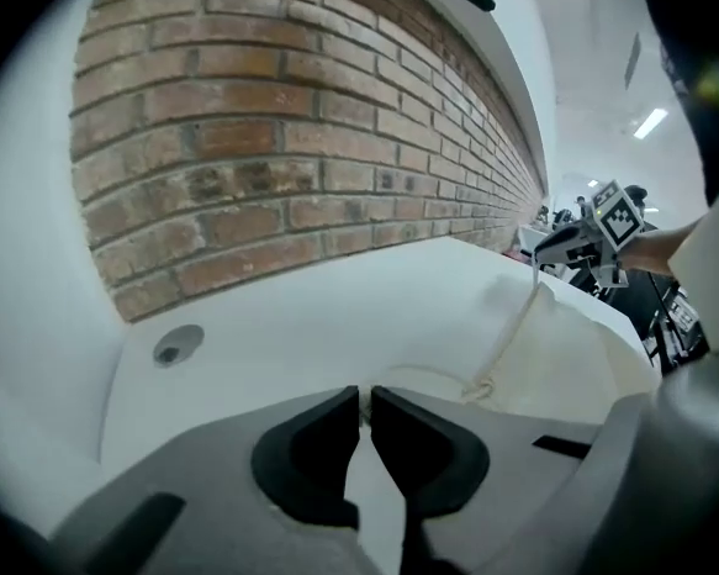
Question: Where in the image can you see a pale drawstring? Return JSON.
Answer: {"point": [509, 335]}

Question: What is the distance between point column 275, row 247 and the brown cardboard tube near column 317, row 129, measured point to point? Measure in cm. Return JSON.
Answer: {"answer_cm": null}

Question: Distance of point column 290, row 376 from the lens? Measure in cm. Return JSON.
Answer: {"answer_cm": 14}

